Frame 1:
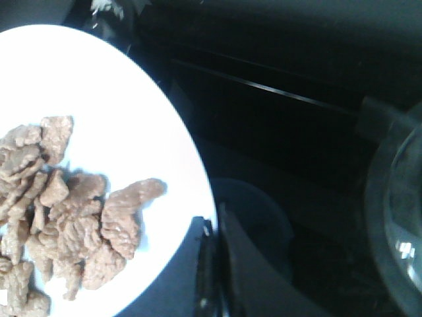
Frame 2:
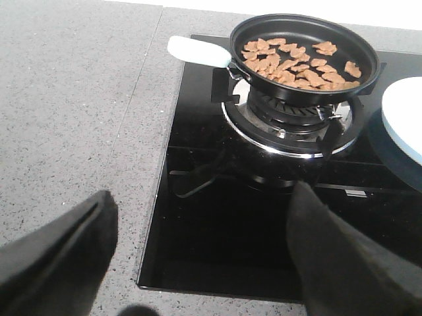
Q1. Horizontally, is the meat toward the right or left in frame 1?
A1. left

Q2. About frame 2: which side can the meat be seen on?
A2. right

